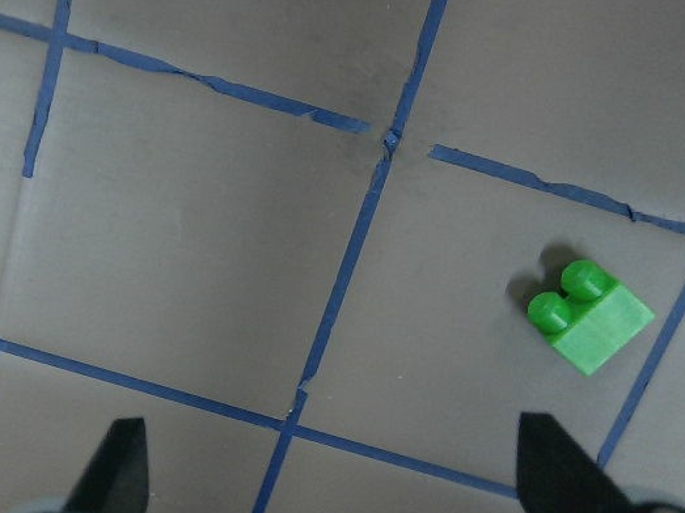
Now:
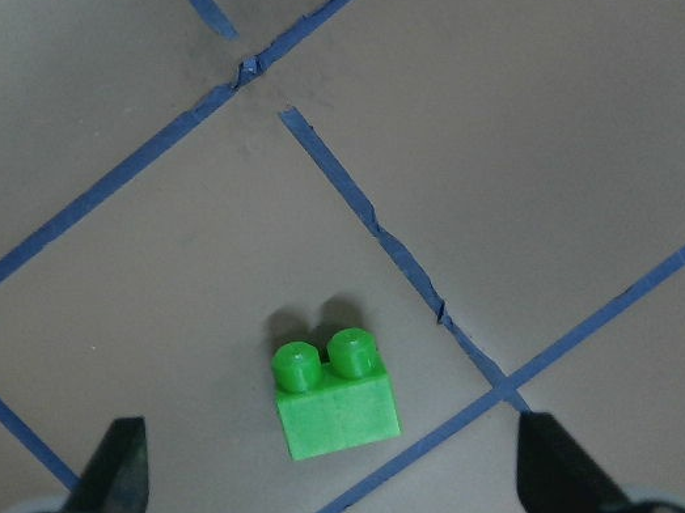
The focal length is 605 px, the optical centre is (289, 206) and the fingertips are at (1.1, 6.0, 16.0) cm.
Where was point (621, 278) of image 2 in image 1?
out of view
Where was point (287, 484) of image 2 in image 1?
[591, 394]
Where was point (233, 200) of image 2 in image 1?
[433, 228]
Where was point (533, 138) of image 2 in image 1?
[621, 52]
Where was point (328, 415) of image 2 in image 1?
[594, 332]
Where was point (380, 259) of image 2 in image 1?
[561, 204]
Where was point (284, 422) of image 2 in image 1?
[564, 354]
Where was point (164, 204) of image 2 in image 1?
[389, 259]
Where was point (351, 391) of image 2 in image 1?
[600, 307]
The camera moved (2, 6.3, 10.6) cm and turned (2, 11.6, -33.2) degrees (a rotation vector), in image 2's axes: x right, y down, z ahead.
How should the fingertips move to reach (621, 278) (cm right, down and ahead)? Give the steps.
Same point in image 1: out of view, so can't triangulate
Estimated depth: about 34.7 cm
Right of the camera = (x - centre x) * depth / focal length = (621 - 289) * 34.7 / 605 = 19.0 cm
Down from the camera = (y - centre y) * depth / focal length = (278 - 206) * 34.7 / 605 = 4.1 cm
Offset = (right, down, depth) - fingertips = (19.0, 4.1, 34.7) - (1.1, 6.0, 16.0) = (17.9, -1.9, 18.7) cm
Between the fingers? no
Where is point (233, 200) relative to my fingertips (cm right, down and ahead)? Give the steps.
Same point in image 1: (433, 228)
Lens distortion: small
Corrected for the turn = (433, 228) rotated by (-2, -11.6, 33.2) degrees = (274, 287)
Shift in y = 287 - 200 = 87 px
Pixels from centre = 287 - 206 = 81 px
Depth = (focal length * move down - pixels from centre * move ahead) / shift = (605 * 6.3 - 81 * 10.6) / 87 = (3811.5 - 858.6) / 87 = 2952.9 / 87 = 33.9 cm
Right of the camera = (x - centre x) * depth / focal length = (233 - 289) * 33.9 / 605 = -3.1 cm
Down from the camera = (y - centre y) * depth / focal length = (200 - 206) * 33.9 / 605 = -0.3 cm
Offset = (right, down, depth) - fingertips = (-3.1, -0.3, 33.9) - (1.1, 6.0, 16.0) = (-4.2, -6.3, 17.9) cm
Between the fingers? no
